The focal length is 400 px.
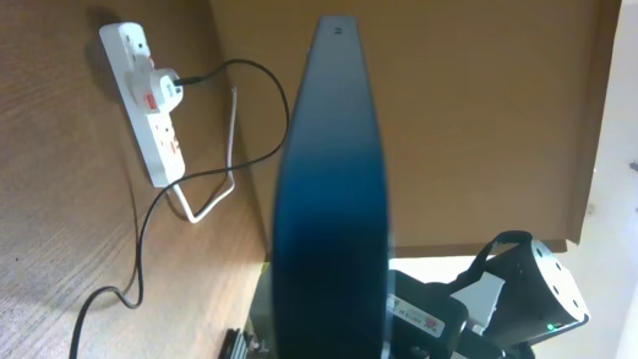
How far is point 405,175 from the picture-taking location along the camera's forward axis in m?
0.938

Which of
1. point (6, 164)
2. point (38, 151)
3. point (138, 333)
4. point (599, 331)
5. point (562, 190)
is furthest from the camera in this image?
point (599, 331)

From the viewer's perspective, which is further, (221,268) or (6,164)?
(221,268)

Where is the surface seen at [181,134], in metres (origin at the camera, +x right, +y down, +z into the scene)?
(-0.216, -0.071, 0.644)

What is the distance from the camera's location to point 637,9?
83.08 inches

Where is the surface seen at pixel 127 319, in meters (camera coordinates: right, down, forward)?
(-0.218, 0.160, 0.462)

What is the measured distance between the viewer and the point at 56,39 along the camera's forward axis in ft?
1.322

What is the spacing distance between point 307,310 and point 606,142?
10.049 feet

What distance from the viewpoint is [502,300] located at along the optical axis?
0.790 feet

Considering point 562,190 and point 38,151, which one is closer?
point 38,151

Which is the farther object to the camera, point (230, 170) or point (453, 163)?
point (453, 163)

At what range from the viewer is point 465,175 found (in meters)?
0.919

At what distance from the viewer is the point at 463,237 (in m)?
0.995

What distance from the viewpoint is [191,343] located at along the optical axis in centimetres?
59.8

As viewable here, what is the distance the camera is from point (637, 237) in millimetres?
2703

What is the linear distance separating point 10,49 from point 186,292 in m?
0.381

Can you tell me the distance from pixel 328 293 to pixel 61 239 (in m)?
0.405

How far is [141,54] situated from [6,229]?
0.264 m

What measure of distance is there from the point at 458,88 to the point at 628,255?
9.433ft

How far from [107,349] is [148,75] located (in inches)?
12.06

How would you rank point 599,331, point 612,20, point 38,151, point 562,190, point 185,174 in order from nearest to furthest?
point 38,151 < point 185,174 < point 612,20 < point 562,190 < point 599,331

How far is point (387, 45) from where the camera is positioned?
0.816 meters

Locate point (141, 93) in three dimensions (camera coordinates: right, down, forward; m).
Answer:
(-0.207, -0.100, 0.478)
